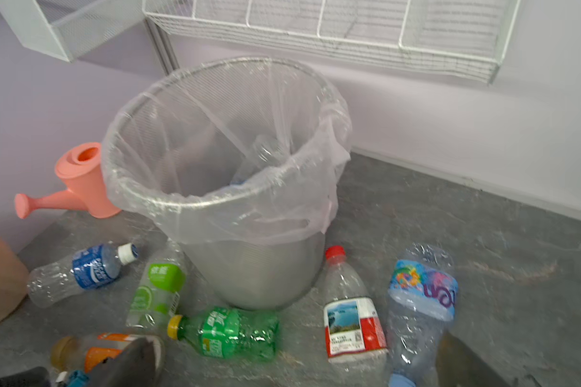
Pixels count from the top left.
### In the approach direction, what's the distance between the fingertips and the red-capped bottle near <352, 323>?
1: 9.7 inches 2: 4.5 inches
1

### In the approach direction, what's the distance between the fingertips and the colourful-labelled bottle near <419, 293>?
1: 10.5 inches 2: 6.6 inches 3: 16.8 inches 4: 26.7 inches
1

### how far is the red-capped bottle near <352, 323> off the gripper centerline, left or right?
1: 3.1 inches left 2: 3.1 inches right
2

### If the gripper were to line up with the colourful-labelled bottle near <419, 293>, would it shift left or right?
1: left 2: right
2

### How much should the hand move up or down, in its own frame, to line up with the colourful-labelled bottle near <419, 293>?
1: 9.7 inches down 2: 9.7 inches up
1

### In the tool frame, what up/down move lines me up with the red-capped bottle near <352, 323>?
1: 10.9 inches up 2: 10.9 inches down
2

